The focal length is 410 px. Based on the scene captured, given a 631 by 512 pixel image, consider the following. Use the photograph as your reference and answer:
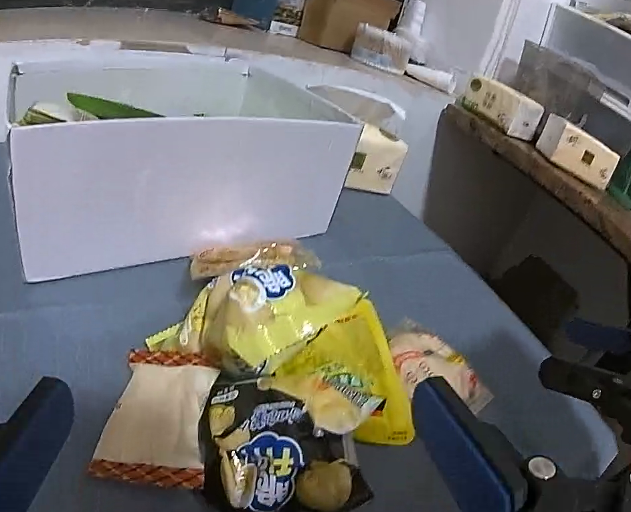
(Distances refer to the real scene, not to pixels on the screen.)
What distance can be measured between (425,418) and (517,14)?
90.6 cm

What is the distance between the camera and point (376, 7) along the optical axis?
76.6 cm

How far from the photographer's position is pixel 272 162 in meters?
0.318

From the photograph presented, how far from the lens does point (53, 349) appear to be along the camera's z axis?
0.697 ft

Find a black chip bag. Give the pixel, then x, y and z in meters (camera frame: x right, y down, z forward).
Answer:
(279, 458), at (-0.013, 0.084, 0.156)

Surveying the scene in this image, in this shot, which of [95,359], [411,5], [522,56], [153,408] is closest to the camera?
[153,408]

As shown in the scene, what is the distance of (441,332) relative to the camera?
0.354 metres

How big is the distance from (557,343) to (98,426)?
4.580 ft

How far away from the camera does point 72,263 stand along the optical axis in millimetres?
257

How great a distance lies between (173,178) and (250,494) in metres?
0.208

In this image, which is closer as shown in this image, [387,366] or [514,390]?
[387,366]

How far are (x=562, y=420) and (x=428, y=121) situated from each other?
2.040 feet

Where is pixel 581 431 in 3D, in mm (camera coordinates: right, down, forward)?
(260, 160, 304)

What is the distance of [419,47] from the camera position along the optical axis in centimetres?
84.5

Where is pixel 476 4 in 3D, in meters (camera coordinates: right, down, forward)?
(0.375, -0.538, 0.725)

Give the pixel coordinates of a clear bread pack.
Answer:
[437,364]

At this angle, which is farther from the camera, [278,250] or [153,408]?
[278,250]

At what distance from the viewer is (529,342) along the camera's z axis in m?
0.388

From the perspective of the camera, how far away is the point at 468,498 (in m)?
0.077

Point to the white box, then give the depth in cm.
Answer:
[180,179], 27.4 cm
